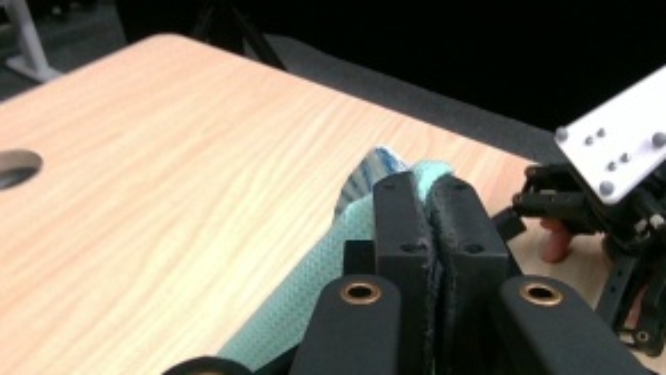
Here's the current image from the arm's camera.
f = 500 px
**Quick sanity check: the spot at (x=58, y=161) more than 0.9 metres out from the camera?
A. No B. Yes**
A. No

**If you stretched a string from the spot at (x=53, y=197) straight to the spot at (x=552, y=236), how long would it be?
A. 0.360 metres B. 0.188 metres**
A. 0.360 metres

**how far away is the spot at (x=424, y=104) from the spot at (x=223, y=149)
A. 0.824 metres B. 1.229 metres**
B. 1.229 metres

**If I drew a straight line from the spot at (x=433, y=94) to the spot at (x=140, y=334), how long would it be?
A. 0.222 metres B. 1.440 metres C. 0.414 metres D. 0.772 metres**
B. 1.440 metres

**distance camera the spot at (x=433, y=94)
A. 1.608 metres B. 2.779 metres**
A. 1.608 metres

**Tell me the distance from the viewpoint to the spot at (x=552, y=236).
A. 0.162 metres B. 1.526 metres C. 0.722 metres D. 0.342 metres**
D. 0.342 metres

